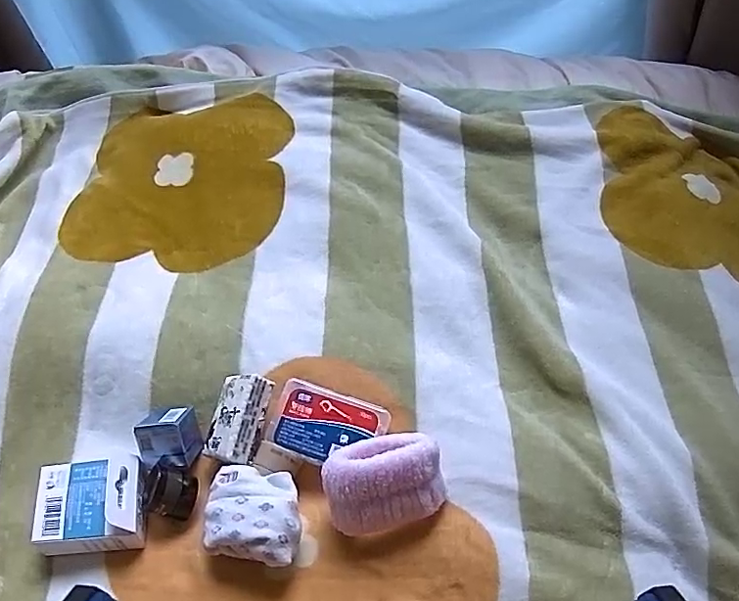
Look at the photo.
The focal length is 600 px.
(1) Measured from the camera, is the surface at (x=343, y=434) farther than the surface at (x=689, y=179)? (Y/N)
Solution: N.
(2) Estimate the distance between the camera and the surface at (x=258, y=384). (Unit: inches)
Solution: 16.1
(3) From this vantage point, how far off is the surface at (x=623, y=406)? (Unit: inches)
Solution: 15.7
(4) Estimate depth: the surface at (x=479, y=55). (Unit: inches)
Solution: 27.7
